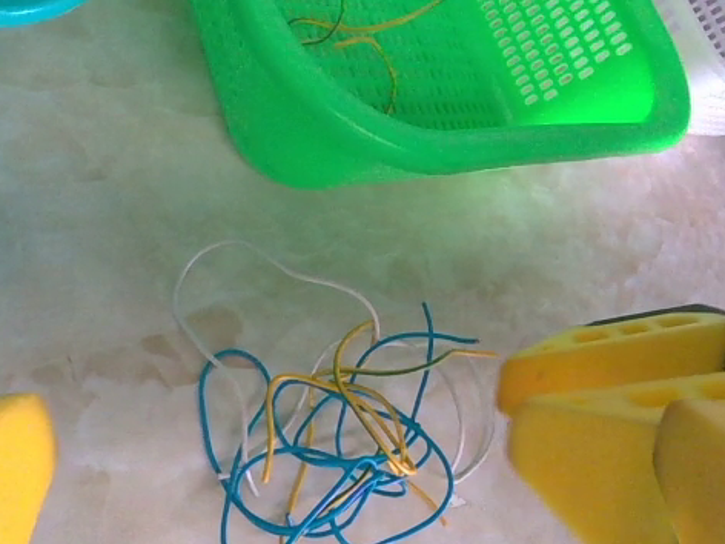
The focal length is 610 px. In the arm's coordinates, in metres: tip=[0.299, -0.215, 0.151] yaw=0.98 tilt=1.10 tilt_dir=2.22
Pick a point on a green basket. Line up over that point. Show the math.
Green basket: at (375, 149)
Where the gripper would land: (124, 498)
Error right in the image ≈ 0.032 m
Error up in the image ≈ 0.092 m
Image right, in the arm's axes = (cos(yaw), sin(yaw)) = (cos(0.98), sin(0.98)) = (0.557, 0.830)
Image up, in the arm's axes = (-sin(yaw), cos(yaw)) = (-0.830, 0.557)
Move = error right * image right + error up * image up = 0.032 * (0.557, 0.830) + 0.092 * (-0.830, 0.557) = (-0.059, 0.078) m
Goal = tip + move = (0.299, -0.215) + (-0.059, 0.078) = (0.240, -0.137) m
Distance to move = sqrt((-0.059)^2 + 0.078^2) = 0.098 m
Lined up before moving (within 0.02 m)? 0.098 >= 0.02, so no
